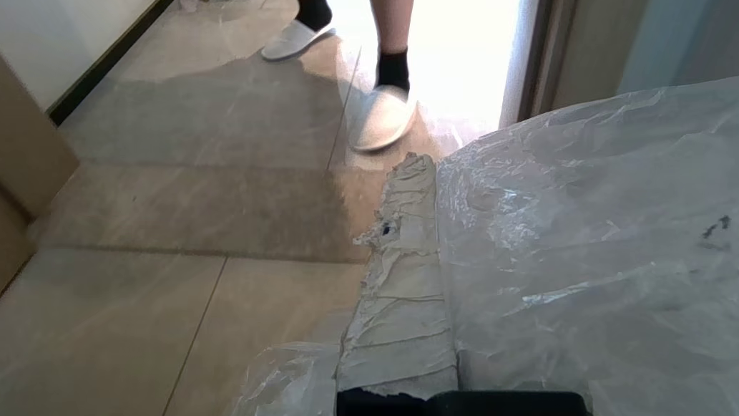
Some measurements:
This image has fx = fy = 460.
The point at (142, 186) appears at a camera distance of 109.3 cm.
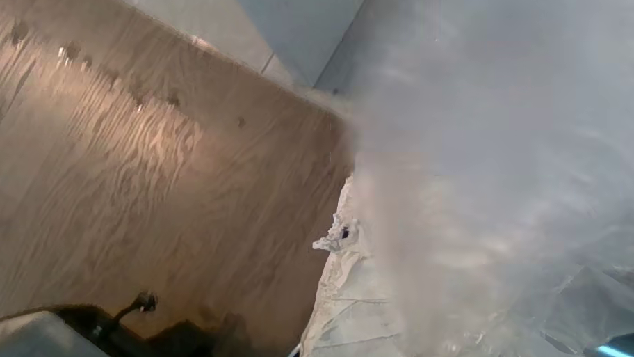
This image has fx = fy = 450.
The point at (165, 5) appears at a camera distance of 93.2 cm.
